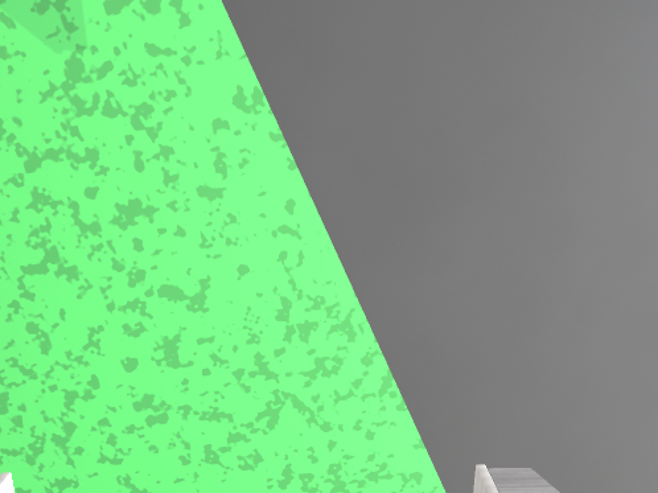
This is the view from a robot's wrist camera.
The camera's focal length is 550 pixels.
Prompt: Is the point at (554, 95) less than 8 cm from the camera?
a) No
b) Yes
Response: a) No

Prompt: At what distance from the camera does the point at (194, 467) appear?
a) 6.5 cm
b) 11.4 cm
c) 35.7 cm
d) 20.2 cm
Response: d) 20.2 cm

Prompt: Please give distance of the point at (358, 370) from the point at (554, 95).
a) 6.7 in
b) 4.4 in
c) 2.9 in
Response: b) 4.4 in

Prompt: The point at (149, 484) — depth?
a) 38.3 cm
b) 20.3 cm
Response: b) 20.3 cm

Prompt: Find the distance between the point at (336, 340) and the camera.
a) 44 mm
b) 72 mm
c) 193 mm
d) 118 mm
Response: c) 193 mm

